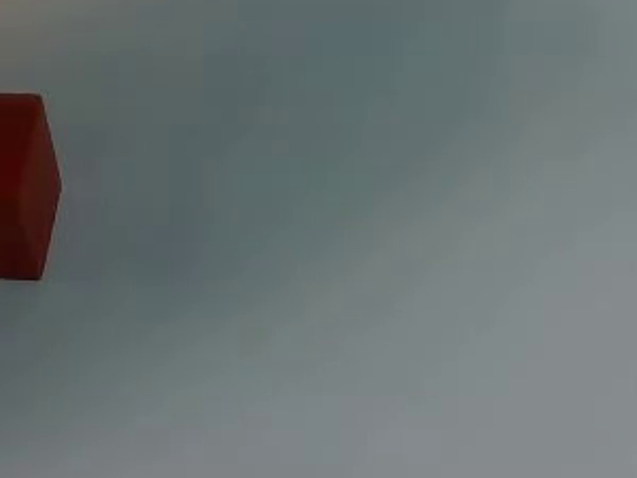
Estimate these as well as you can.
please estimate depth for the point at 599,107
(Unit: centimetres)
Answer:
Maybe 54.0 centimetres.
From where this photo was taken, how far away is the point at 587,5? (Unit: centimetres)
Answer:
I'd say 58.0 centimetres.
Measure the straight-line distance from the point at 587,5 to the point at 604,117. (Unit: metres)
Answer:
About 0.070 metres apart.
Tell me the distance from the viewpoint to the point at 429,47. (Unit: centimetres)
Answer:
Its depth is about 56.3 centimetres.
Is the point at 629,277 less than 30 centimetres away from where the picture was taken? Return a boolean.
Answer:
False
